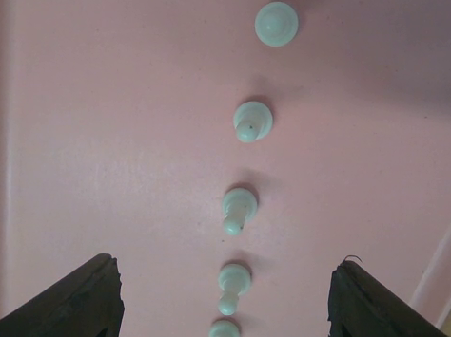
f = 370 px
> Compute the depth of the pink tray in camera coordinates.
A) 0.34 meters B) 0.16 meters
B)
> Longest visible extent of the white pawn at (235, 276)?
0.02 meters
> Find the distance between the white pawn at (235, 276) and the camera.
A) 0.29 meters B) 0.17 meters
B)
